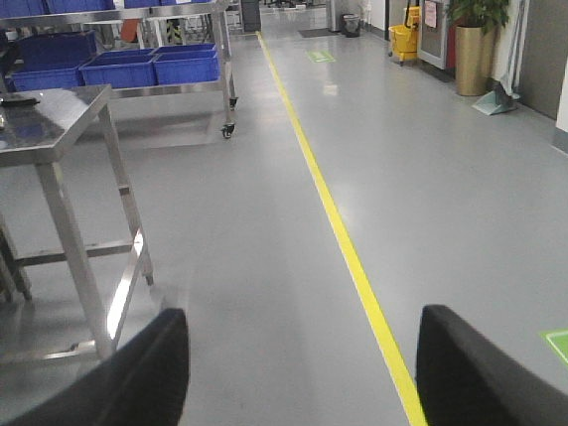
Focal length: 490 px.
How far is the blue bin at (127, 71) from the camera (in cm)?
317.8
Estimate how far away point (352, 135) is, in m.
3.347
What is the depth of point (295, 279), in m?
1.906
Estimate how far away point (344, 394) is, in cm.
139.7
